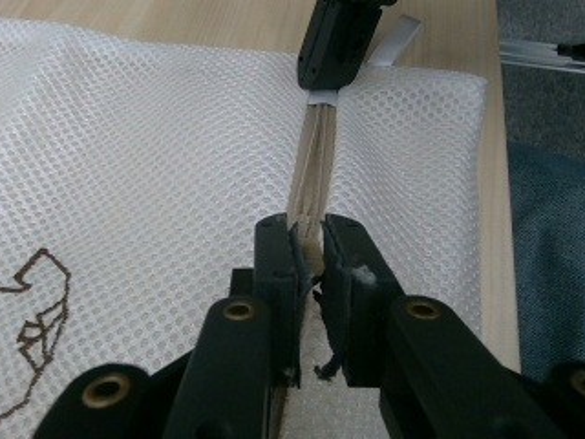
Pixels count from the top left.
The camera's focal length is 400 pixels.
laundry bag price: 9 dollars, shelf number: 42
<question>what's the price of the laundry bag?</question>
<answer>9 dollars</answer>
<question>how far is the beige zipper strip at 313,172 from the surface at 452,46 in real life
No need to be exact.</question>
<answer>11cm.</answer>
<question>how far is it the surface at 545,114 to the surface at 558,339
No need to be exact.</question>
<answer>87cm.</answer>
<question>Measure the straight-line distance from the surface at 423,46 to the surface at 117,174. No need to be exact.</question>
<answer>16cm.</answer>
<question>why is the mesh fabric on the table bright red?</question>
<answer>it isn't red, the mesh fabric is white.</answer>
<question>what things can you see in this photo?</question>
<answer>a white mesh fabric item with a beige strip, black gripper jaws, another black device, a light wooden table, and some dark blue fabric off to the side.</answer>
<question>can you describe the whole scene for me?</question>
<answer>a black gripper is reaching over a white mesh fabric item lying on a light wooden table, with its jaws around a beige strip. another black device is at the far end of the strip, and there's a brown line design on the mesh at the left. past the table's right edge you can see dark blue fabric and a grey floor.</answer>
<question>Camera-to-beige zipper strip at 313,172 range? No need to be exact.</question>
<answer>16cm.</answer>
